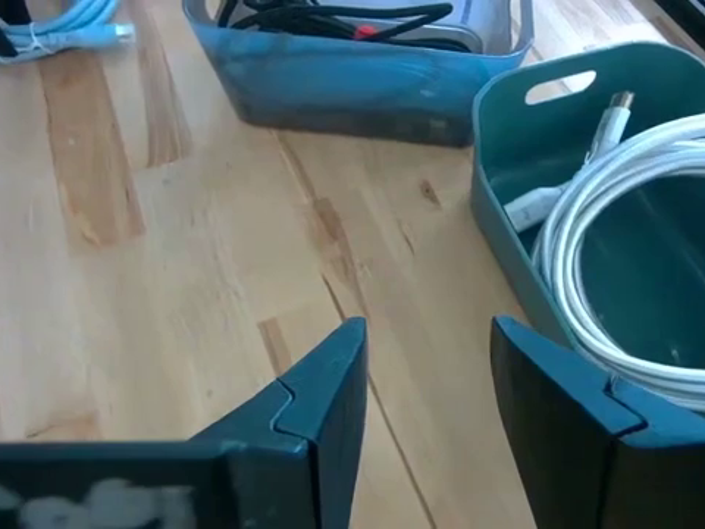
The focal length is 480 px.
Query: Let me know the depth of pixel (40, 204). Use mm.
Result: About 306 mm from the camera.
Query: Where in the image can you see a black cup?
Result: I can't tell, because I don't see any black cup.
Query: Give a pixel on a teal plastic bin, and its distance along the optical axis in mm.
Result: (558, 88), 271 mm
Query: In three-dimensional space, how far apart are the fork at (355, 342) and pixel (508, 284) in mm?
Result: No fork in view, so I can't say.
